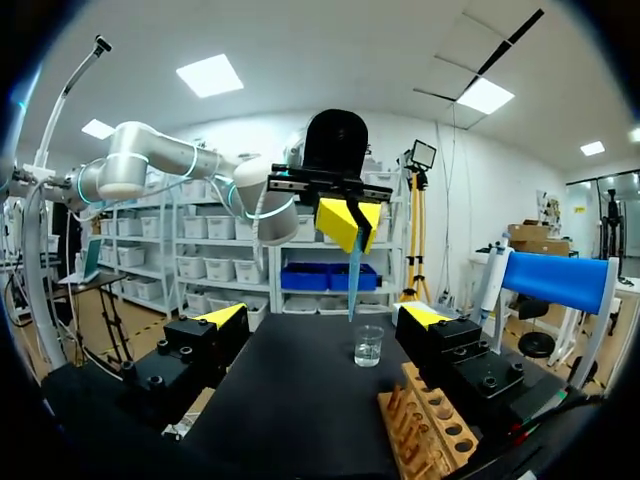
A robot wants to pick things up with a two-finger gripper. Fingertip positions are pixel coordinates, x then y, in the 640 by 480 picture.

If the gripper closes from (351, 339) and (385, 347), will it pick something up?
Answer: Yes

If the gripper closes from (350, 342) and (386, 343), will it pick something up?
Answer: Yes

